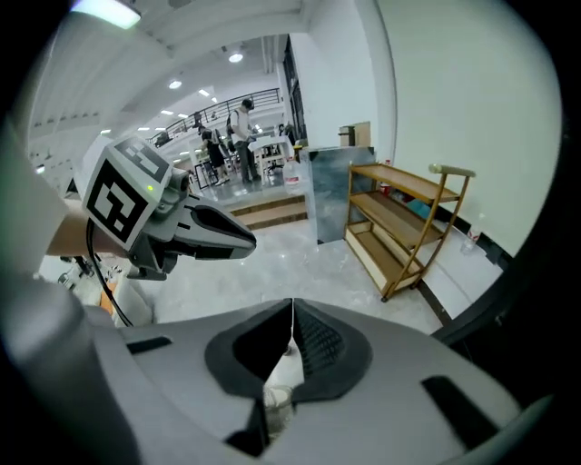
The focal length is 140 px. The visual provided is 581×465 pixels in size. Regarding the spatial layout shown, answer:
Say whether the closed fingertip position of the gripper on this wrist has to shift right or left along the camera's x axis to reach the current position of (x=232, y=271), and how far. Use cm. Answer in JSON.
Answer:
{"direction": "left", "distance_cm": 57.1}

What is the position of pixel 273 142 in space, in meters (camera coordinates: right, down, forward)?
(-0.324, -1.517, 2.022)

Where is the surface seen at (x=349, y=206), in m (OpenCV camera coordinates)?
(0.489, -0.231, 1.122)

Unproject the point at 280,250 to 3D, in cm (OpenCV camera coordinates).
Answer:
(-12.3, 16.9, 137.1)

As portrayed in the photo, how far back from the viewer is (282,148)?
2.148 meters

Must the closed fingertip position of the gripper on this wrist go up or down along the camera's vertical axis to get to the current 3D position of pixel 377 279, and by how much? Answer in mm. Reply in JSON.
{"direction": "down", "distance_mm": 254}

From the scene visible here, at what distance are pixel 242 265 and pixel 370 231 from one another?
4.315 feet

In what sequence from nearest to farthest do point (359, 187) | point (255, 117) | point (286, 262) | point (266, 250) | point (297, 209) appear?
point (359, 187)
point (286, 262)
point (266, 250)
point (297, 209)
point (255, 117)

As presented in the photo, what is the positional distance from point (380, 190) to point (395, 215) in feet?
1.294

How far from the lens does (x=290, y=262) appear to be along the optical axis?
1.208m

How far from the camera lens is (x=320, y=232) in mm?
1273

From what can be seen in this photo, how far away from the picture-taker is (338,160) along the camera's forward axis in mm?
908

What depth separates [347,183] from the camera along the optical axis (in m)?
1.014

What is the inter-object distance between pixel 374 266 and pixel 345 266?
271 mm

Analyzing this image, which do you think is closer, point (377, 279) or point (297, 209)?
point (377, 279)

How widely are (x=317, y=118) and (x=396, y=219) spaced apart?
2.199 metres

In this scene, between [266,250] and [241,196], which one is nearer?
[266,250]

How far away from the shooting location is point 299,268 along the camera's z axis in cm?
113.9

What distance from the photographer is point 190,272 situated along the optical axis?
1266 millimetres

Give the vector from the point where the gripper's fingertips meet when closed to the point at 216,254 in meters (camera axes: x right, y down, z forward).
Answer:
(-0.080, -0.029, 0.036)

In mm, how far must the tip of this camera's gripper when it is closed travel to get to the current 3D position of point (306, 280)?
982

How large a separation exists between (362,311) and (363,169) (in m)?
0.935

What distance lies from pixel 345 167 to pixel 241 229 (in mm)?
1012

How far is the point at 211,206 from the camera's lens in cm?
17.8

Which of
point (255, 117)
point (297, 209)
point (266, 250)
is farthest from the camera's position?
point (255, 117)

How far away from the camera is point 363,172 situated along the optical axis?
0.764 metres

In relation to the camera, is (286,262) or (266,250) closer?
(286,262)
